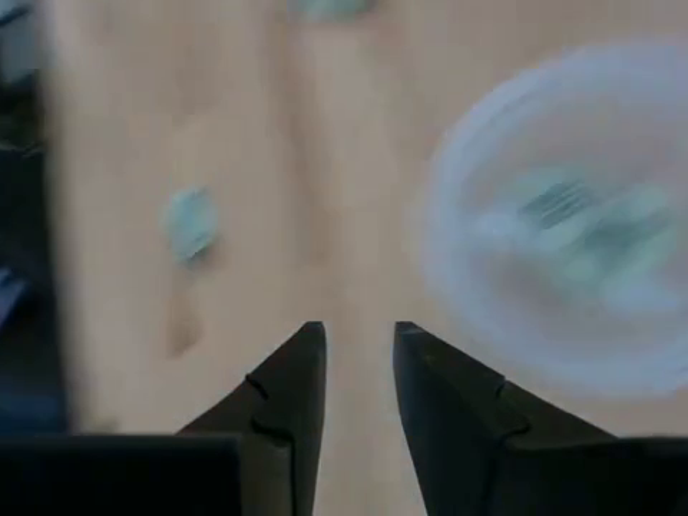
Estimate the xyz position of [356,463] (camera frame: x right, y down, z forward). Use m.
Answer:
(0.005, 0.097, 0.219)

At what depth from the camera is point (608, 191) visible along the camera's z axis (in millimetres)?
192

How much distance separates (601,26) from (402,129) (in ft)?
0.291

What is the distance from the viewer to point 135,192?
0.272 meters

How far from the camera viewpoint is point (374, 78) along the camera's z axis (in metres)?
0.227

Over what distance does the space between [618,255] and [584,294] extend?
0.064ft

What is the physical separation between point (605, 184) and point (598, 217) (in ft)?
0.044

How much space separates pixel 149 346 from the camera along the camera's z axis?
262 mm

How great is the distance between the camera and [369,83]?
8.97 inches

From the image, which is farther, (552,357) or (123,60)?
(123,60)

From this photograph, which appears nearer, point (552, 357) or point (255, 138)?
point (552, 357)

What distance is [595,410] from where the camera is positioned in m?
0.189

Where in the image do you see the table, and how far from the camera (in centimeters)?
(191, 222), 25.2 centimeters

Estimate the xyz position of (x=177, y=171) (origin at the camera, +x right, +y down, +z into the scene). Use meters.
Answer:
(-0.097, -0.050, 0.263)

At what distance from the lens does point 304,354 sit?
0.085 meters

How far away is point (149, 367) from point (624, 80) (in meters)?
0.270

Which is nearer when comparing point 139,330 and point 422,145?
point 422,145

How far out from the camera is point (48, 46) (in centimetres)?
30.7
